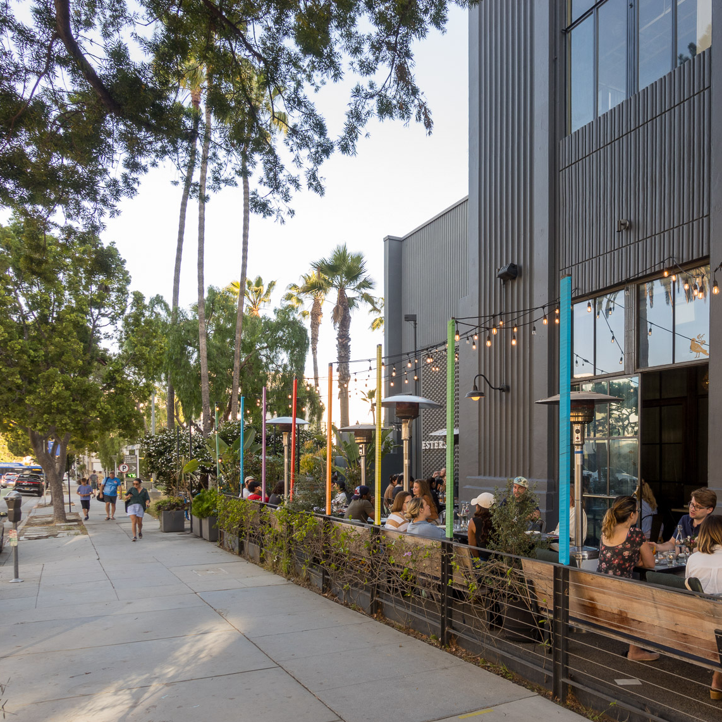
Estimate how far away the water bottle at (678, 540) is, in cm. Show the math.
Edge pixels: (677, 525), (679, 555)
True span ≈ 32.1 cm
Span in pixels = √((679 - 677)² + (555 - 525)²) = 30 px
Focal length ≈ 660 px
Depth = focal length · true span / span in pixels = 660 · 32.1 / 30 = 706.2 cm
